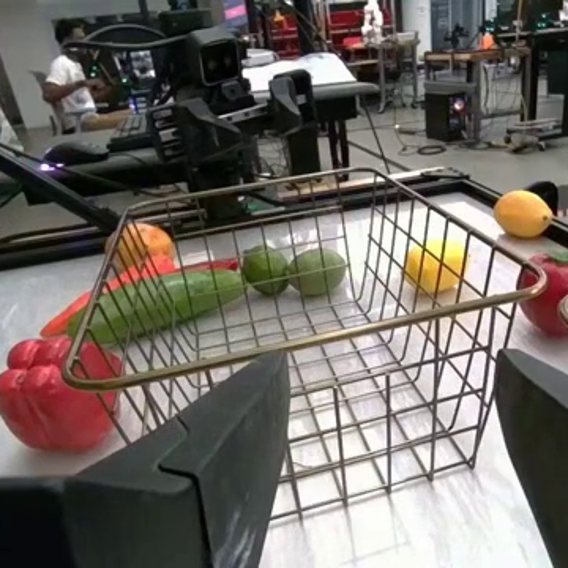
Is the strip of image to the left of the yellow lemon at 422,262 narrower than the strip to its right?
no
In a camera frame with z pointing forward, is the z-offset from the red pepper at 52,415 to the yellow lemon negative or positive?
positive
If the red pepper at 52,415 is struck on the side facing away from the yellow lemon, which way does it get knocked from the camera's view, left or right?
right
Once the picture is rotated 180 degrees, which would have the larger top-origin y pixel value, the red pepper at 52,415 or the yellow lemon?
the yellow lemon
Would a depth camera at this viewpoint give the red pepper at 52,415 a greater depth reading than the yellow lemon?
no
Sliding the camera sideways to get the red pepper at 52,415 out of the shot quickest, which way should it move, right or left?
right
